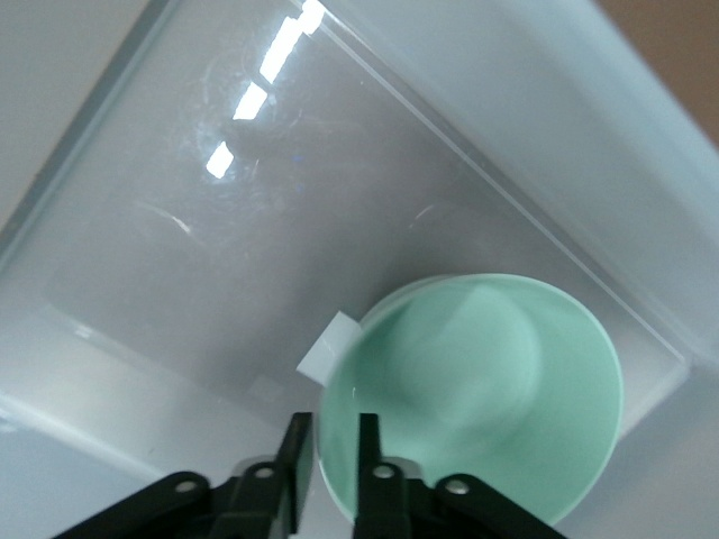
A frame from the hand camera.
(1) Gripper pointing at the bowl at (483,392) with under 1.6 in of offset from its axis? True or false?
Solution: false
(2) Along the hand's own axes, what displacement gets it to the white label at (326,347)? Measure in inches. Round it. Use signs: + is right and down and forward.
Solution: 0, -1, 2
